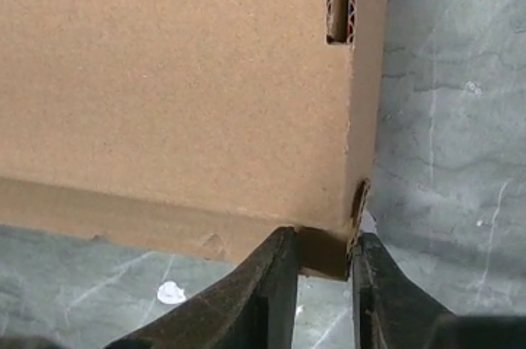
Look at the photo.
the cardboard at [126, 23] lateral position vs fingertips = 4.9 cm left
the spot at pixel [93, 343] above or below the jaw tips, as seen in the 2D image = below
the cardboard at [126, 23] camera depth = 13.5 cm
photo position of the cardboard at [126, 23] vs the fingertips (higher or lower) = higher
